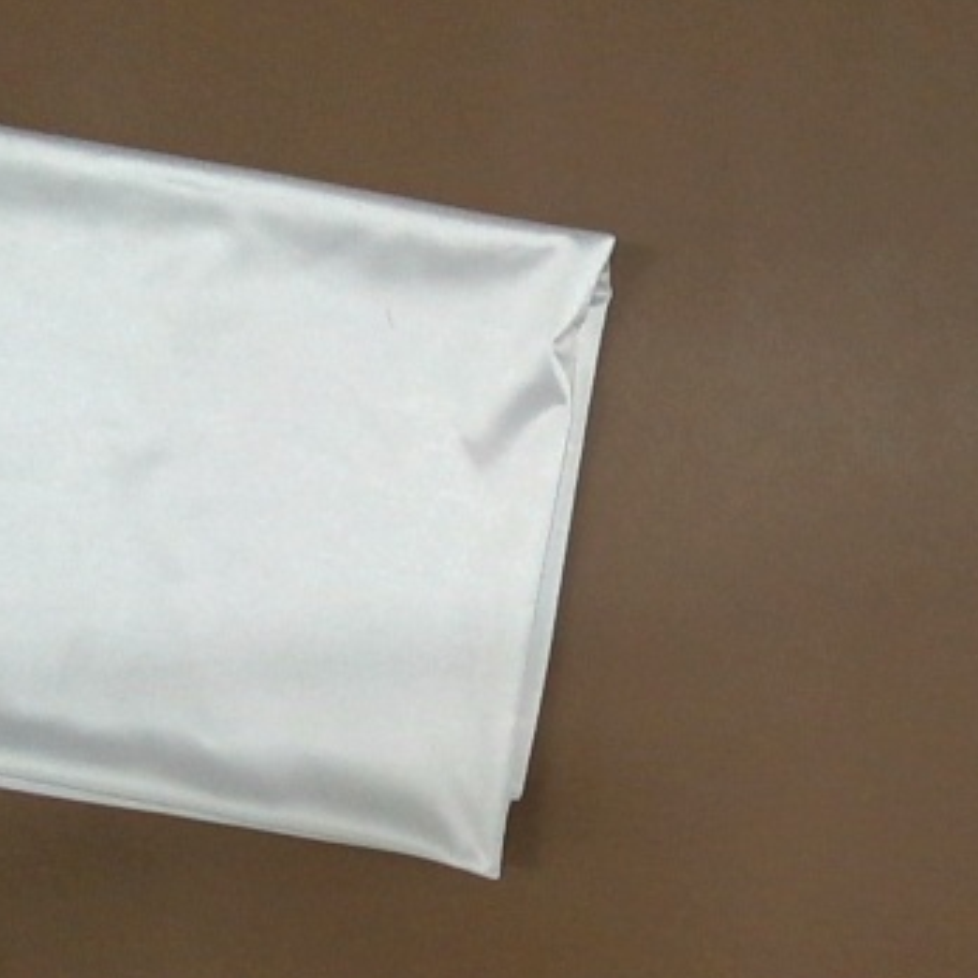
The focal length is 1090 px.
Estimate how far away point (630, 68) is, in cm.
57.2
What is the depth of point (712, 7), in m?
0.57
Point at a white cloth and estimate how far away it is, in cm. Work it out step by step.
Location: (147, 476)
Edges: (59, 794), (170, 157)
Apparent size = √((170 - 59)² + (794 - 157)²) = 647 px
True size ≈ 34.7 cm
Depth = focal length · true size / apparent size = 1090 · 34.7 / 647 = 58.5 cm
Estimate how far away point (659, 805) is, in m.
0.60
